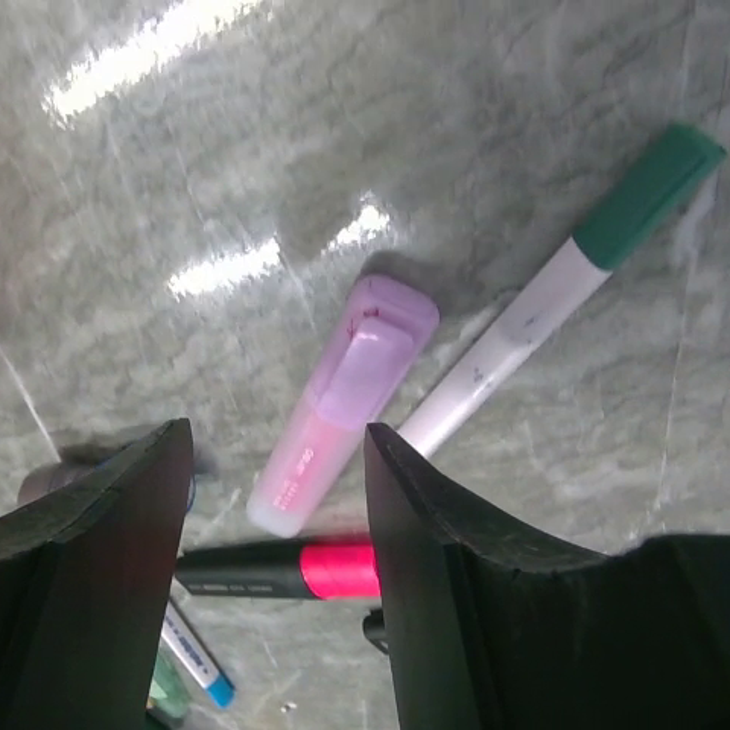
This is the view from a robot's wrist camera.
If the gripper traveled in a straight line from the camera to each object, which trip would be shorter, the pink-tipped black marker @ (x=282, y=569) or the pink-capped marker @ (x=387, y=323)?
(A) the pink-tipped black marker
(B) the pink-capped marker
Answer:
(B)
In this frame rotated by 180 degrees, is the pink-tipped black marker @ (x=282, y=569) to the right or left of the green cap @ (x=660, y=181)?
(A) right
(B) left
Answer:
(A)
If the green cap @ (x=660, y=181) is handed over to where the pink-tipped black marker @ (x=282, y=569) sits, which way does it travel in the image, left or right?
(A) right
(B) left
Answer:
(B)
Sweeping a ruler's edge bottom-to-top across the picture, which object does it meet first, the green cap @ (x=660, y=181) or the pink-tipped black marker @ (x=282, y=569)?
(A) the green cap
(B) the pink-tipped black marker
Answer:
(B)
